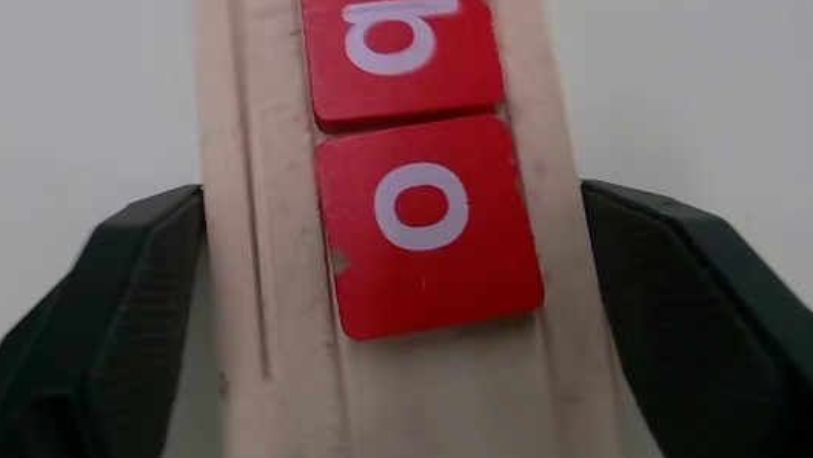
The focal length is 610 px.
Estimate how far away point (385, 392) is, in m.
0.086
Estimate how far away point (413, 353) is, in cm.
8.6
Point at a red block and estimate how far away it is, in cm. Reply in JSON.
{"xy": [433, 250], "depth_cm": 8.6}
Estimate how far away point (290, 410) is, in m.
0.087
